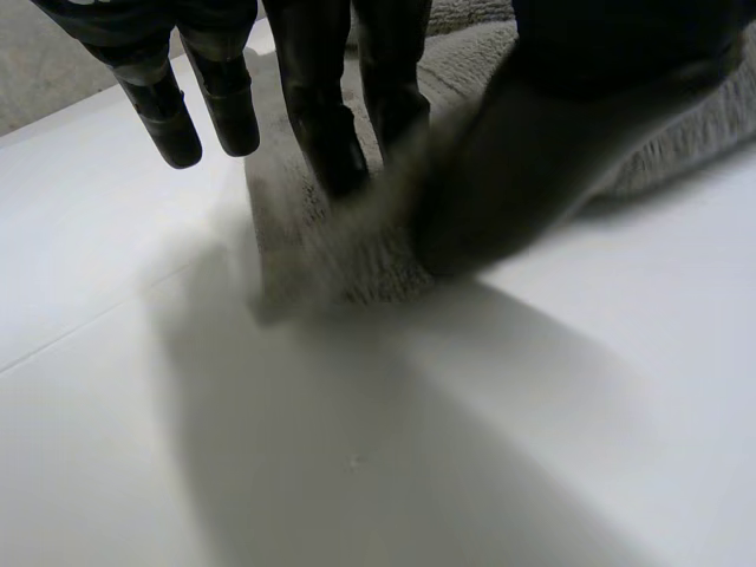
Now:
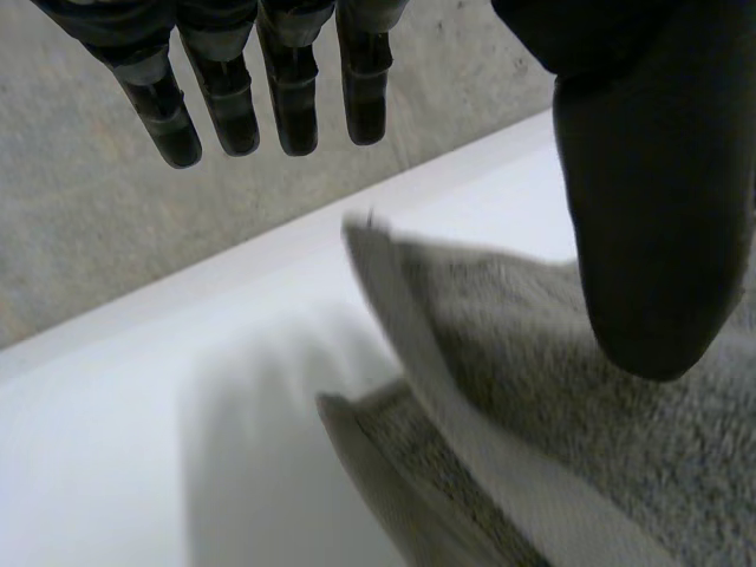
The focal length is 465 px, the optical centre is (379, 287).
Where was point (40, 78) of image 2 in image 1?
out of view
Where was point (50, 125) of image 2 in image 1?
out of view
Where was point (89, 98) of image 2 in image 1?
out of view
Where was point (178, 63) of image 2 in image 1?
out of view
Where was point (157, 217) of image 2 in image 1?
out of view
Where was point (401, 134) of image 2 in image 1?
out of view
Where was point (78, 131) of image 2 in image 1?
out of view
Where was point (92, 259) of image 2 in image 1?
out of view
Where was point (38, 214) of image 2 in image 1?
out of view
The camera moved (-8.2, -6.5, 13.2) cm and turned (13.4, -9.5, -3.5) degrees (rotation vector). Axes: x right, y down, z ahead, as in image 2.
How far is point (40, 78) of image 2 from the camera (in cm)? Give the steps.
In image 1: out of view, so can't triangulate
Estimated depth ≈ 43.2 cm
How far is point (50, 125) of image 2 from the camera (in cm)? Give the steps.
In image 1: out of view, so can't triangulate
Estimated depth ≈ 44.5 cm
